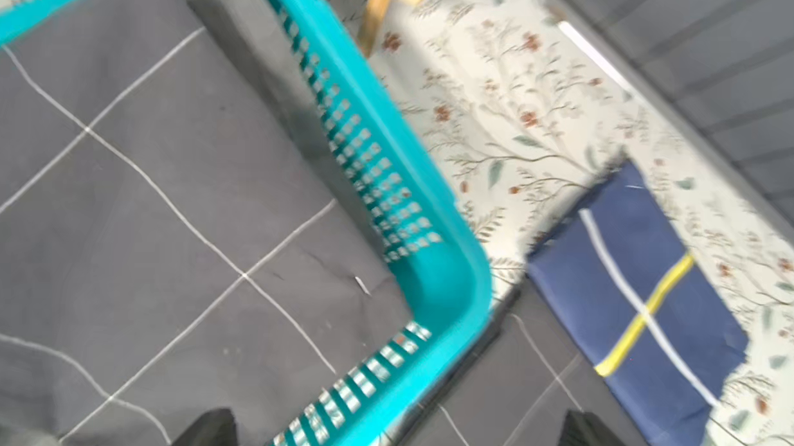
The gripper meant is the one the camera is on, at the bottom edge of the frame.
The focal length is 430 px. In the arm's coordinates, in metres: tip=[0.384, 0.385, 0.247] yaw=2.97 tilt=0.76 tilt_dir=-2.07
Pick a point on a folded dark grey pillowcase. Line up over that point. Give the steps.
Folded dark grey pillowcase: at (71, 225)
Going straight down, the gripper lands at: (319, 353)
Error right in the image ≈ -0.125 m
Error up in the image ≈ 0.060 m
Image right, in the arm's axes = (cos(yaw), sin(yaw)) = (cos(2.97), sin(2.97)) = (-0.985, 0.171)
Image up, in the arm's axes = (-sin(yaw), cos(yaw)) = (-0.171, -0.985)
Move = error right * image right + error up * image up = -0.125 * (-0.985, 0.171) + 0.060 * (-0.171, -0.985) = (0.113, -0.080) m
Target = tip + move = (0.384, 0.385) + (0.113, -0.080) = (0.497, 0.305) m
Distance to move = sqrt(0.113^2 + (-0.080)^2) = 0.138 m
Already lined up (within 0.02 m)? 0.138 >= 0.02, so no
